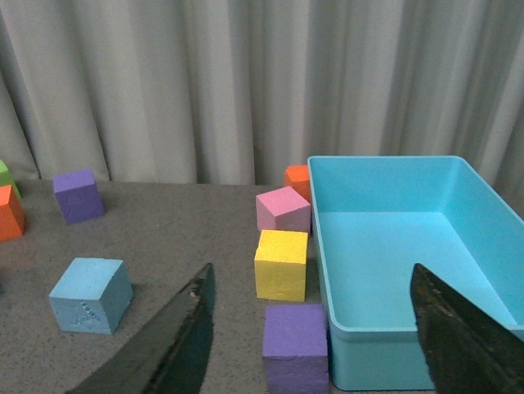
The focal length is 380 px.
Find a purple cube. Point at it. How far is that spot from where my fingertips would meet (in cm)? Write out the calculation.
Where the fingertips would meet: pixel (304, 273), depth ≈ 10.0 cm
Purple cube: pixel (294, 344), depth ≈ 34.0 cm
Forward = object depth − fingertip depth = 34.0 − 10.0 = 24.0 cm
Right of the fingertips ≈ 1.0 cm
Down from the fingertips ≈ 11.9 cm
Straight-line distance = √(forward² + right² + down²) = √(24.0² + 1.0² + 11.9²) = 26.8 cm
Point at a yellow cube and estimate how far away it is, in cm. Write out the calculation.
Pixel: (279, 260)
Edge pixels: (278, 299), (281, 231)
Span in pixels = √((281 − 278)² + (299 − 231)²) = 68 px
True span ≈ 8.3 cm
Depth = focal length × true span ÷ span in pixels = 380 × 8.3 ÷ 68 = 46.4 cm
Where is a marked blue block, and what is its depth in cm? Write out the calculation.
Pixel: (89, 300)
Edge pixels: (50, 293), (132, 297)
Span in pixels = √((132 − 50)² + (297 − 293)²) = 82 px
True span ≈ 9.2 cm
Depth = focal length × true span ÷ span in pixels = 380 × 9.2 ÷ 82 = 42.6 cm
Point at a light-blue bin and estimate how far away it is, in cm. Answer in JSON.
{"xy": [390, 213], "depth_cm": 62.6}
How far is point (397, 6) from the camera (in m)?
0.557
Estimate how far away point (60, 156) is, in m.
0.696
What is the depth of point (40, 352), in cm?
40.4
